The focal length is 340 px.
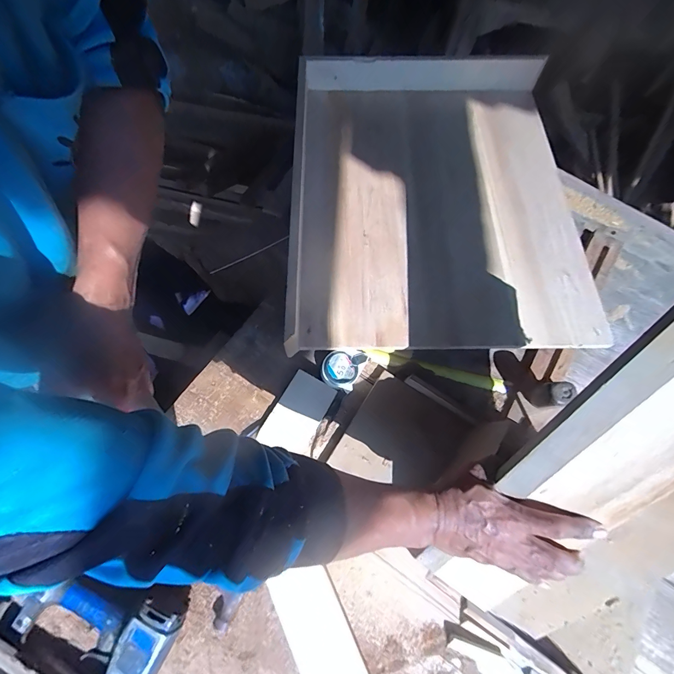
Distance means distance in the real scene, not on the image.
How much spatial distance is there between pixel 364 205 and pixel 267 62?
120.7 centimetres

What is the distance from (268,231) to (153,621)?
3.575 ft

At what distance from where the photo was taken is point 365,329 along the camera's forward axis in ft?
1.75

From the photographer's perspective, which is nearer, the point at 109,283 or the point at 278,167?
the point at 109,283

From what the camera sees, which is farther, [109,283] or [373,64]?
[373,64]

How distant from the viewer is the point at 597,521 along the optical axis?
319mm

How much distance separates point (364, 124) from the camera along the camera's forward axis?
2.240ft

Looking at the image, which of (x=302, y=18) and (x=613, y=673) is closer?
(x=613, y=673)

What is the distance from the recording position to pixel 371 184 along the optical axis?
2.053 ft

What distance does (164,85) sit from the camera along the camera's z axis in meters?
0.31

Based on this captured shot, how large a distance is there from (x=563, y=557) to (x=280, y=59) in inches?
67.98

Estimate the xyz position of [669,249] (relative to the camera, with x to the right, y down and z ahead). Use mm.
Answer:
(640, -168, 654)

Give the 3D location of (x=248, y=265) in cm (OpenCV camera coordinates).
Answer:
(-32.9, -26.8, 126.5)

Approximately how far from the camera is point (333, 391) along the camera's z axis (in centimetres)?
53.2

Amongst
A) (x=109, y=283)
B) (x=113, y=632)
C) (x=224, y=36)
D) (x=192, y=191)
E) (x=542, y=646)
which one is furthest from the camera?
(x=224, y=36)

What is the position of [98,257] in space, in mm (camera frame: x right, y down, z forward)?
(-202, -68, 288)

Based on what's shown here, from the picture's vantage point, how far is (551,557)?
1.074ft

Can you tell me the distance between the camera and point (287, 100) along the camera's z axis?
143.0 cm

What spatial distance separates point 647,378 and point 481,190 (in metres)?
0.45

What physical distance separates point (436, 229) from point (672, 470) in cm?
47.3

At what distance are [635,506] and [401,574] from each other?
295 mm

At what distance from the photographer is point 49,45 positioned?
0.724ft

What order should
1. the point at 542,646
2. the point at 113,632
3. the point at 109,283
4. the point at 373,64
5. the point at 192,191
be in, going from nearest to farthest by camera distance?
the point at 109,283 → the point at 113,632 → the point at 542,646 → the point at 373,64 → the point at 192,191
